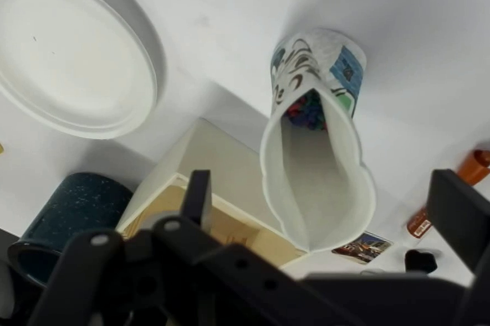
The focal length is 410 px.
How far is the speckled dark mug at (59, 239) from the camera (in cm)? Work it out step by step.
Physical size ≈ 12.6 cm
Edge pixels: (28, 279), (109, 178)
Size in pixels = √((109 − 28)² + (279 − 178)²) = 129 px
Depth = focal length × physical size / size in pixels = 410 × 12.6 / 129 = 40.0 cm
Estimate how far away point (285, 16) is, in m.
0.27
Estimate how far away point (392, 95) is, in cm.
28.8
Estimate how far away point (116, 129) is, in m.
0.36
